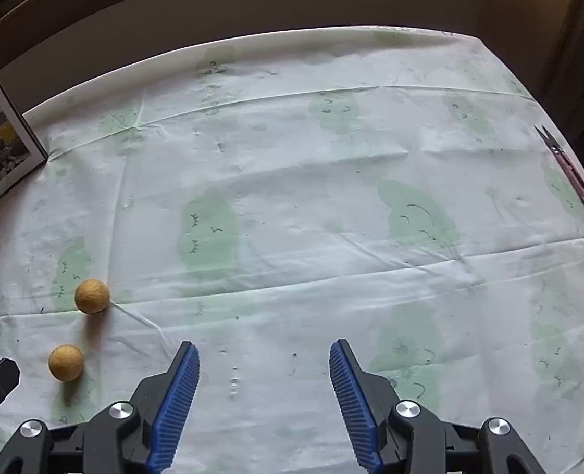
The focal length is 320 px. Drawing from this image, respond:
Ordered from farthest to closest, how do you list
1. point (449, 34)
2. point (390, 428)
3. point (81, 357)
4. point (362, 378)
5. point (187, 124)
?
point (449, 34)
point (187, 124)
point (81, 357)
point (362, 378)
point (390, 428)

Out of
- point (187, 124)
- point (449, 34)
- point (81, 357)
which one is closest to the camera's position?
point (81, 357)

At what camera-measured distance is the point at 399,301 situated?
7.58 inches

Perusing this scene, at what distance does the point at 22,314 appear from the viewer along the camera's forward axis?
7.92 inches

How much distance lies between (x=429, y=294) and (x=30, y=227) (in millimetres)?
360

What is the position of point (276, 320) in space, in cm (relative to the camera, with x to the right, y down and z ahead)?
(-0.9, 5.1, 19.1)

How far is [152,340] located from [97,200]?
0.479 ft

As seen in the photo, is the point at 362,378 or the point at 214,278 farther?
the point at 214,278

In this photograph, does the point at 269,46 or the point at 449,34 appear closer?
the point at 269,46

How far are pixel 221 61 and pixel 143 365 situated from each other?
32.3 centimetres

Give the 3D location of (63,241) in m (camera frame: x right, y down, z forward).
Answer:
(-0.201, 0.000, 0.232)

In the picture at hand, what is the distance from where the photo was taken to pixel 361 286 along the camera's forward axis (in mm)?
199

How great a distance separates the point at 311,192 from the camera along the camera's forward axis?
0.236 metres

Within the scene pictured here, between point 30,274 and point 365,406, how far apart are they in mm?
294

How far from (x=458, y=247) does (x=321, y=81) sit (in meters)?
0.208

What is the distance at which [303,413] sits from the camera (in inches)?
6.44

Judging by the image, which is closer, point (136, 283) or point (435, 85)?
point (136, 283)

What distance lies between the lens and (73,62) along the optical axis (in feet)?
1.640

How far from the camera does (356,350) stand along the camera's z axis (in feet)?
0.591

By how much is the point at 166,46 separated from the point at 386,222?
590mm

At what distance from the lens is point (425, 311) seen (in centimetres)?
18.8

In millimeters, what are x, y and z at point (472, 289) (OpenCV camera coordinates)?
(124, 33, 191)

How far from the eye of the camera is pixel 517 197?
22.6cm
